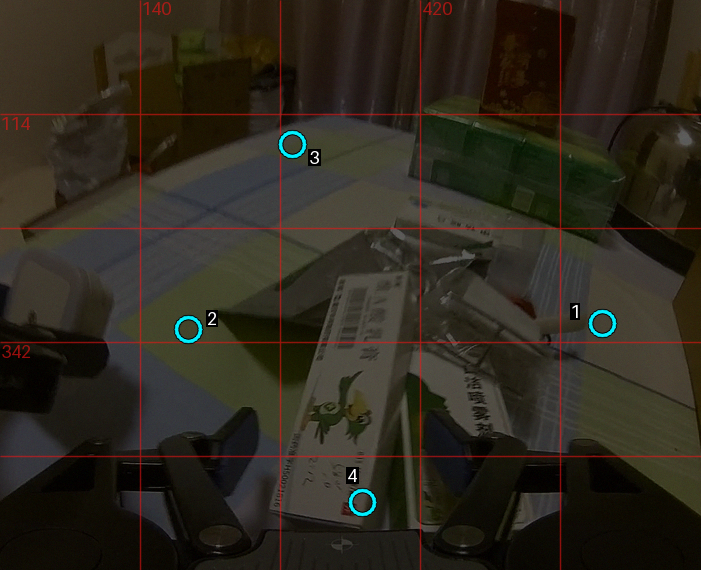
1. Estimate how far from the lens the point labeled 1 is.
311 mm.
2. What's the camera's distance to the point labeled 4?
129 mm.
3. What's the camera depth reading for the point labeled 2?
247 mm.
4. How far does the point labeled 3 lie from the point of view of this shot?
581 mm.
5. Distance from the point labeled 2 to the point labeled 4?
166 mm.
